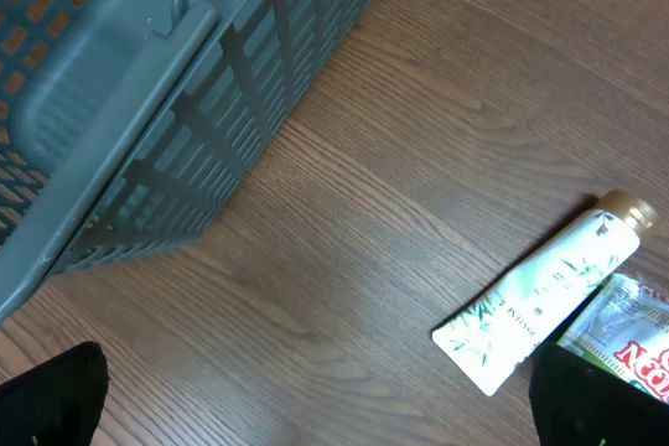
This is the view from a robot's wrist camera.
**Question:** Are my fingertips within 200 millimeters of the grey basket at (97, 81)?
**Answer:** No.

